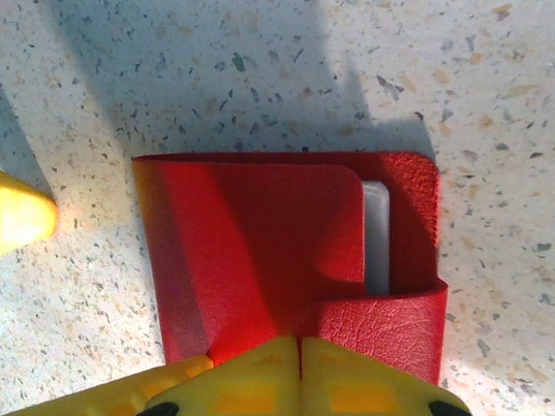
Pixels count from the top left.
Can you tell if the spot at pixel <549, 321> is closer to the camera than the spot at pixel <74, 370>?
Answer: Yes
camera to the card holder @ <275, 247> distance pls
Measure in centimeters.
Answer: 9.9 cm
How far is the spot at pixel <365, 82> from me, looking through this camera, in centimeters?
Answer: 9.0 cm
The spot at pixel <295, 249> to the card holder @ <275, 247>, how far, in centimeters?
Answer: 0.5 cm
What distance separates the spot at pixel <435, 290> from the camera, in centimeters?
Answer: 9.0 cm
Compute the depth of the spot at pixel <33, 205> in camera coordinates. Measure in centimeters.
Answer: 15.7 cm
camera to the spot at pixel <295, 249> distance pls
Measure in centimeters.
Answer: 9.7 cm
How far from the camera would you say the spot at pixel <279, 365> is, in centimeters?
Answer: 7.6 cm
